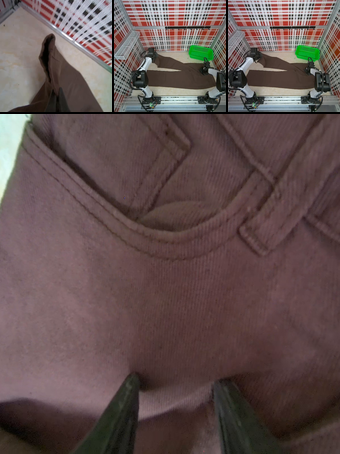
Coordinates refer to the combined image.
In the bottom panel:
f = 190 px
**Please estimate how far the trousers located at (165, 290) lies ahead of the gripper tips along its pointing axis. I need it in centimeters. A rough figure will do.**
Close to 2 centimeters.

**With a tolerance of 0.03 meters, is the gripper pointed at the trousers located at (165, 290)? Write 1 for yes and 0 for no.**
0

